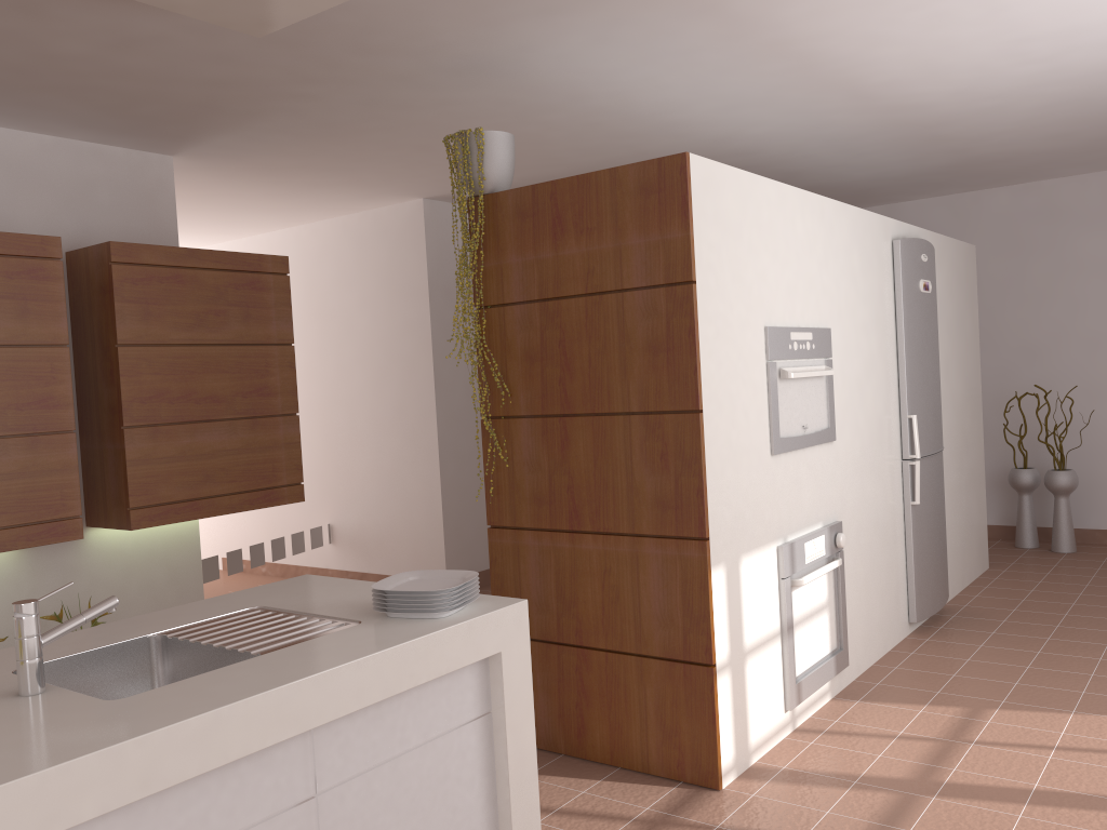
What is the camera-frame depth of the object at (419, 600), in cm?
226.1
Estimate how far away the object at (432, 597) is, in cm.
226.0
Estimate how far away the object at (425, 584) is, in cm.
226.0
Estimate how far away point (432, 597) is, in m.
2.250
